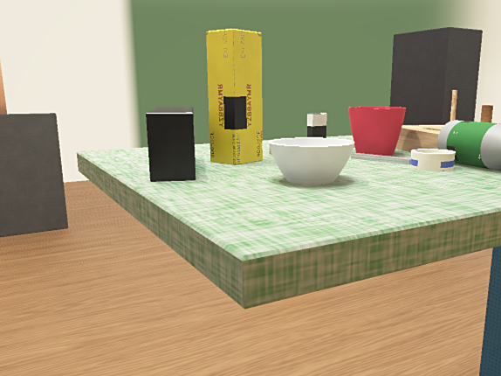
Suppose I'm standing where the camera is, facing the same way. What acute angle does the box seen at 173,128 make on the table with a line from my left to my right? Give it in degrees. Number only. 84
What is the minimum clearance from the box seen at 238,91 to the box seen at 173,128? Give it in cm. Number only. 1.8
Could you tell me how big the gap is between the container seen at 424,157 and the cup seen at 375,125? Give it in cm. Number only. 7.8
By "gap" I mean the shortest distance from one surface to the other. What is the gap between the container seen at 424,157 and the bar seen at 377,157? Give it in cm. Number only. 0.8
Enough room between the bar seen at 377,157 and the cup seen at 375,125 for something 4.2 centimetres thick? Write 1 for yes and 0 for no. 0
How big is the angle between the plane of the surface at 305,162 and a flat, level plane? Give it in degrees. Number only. 66
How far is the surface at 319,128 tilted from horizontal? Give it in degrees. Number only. 90
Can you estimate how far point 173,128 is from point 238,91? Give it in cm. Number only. 12.2
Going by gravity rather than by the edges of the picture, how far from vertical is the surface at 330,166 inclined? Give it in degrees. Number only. 28
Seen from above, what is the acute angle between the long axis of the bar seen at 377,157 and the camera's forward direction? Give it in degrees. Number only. 44
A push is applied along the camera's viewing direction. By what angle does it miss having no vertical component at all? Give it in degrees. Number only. 11
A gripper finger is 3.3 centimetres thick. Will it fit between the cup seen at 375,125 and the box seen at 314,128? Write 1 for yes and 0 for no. 1
